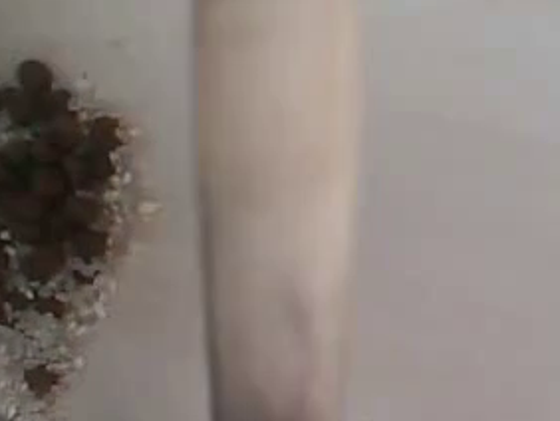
Input: How far does the camera sit from point [108, 306]? Answer in mm. No need to be exact.
Output: I'd estimate 218 mm.
Input: distance between point [84, 155] and point [108, 306]? Answer in mm. No need to be exact.
Output: Just about 35 mm.
Input: Need to know the nearer one: point [459, 364] or point [84, 155].
Output: It's point [459, 364].
Input: Checking: how far is point [18, 169] from my camera right now? Answer in mm. No need to be exact.
Output: The camera is 213 mm from point [18, 169].
Input: For this image, is point [557, 378] less than 300 mm away from the camera? Write 1 for yes and 0 for no.
Output: 1
Input: How far does the camera sit from point [175, 400]? Answer in mm. No need to be exact.
Output: Maybe 217 mm.
Input: Depth estimate for point [122, 243], please. Answer in mm. No need to be exact.
Output: Maybe 211 mm.
